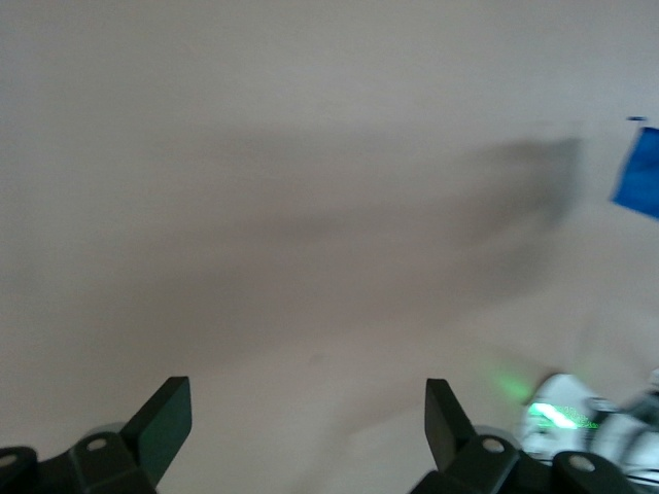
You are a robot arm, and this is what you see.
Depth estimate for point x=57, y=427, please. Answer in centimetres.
I'd estimate 44.4 cm.

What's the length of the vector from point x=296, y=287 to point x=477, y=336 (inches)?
roughly 17.6 in

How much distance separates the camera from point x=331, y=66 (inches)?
19.2 in, roughly.

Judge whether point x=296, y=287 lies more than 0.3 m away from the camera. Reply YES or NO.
YES

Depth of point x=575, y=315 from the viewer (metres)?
It's roughly 1.006 m from the lens.

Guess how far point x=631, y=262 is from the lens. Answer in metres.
Roughly 1.089 m.

